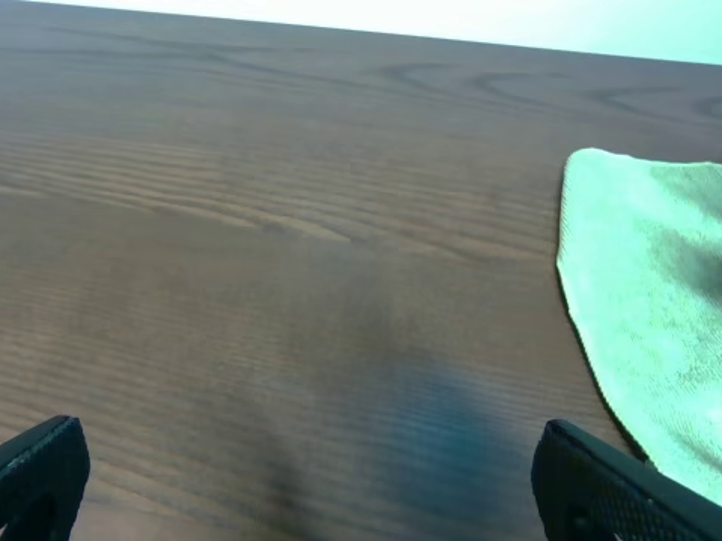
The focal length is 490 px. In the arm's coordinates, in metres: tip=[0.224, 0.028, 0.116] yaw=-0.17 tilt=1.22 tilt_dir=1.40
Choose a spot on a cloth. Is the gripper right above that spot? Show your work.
Cloth: at (668, 257)
Going straight down, the gripper lands: below the picture
Error right in the picture: about 0.235 m
Error up in the picture: about 0.180 m
Picture right, in the arm's axes = (cos(yaw), sin(yaw)) = (cos(-0.17), sin(-0.17)) = (0.986, -0.169)
Picture up, in the arm's axes = (-sin(yaw), cos(yaw)) = (0.169, 0.986)
Move = error right * picture right + error up * picture up = 0.235 * (0.986, -0.169) + 0.180 * (0.169, 0.986) = (0.262, 0.138) m
Target = tip + move = (0.224, 0.028) + (0.262, 0.138) = (0.486, 0.166) m
Distance to move = sqrt(0.262^2 + 0.138^2) = 0.296 m
Lined up (within 0.02 m)? 0.296 >= 0.02, so no
